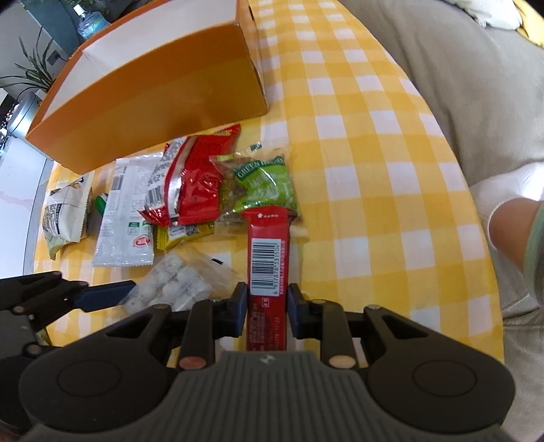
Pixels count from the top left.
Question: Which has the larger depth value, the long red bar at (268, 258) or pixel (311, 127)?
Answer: Pixel (311, 127) is deeper.

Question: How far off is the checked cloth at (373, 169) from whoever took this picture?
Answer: It's roughly 20.4 centimeters from the lens.

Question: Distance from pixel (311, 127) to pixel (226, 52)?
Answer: About 10.8 centimeters apart.

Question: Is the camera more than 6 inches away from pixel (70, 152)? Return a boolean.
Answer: true

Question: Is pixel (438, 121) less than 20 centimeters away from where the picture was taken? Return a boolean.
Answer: false

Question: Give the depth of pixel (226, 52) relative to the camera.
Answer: 16.9 centimeters.

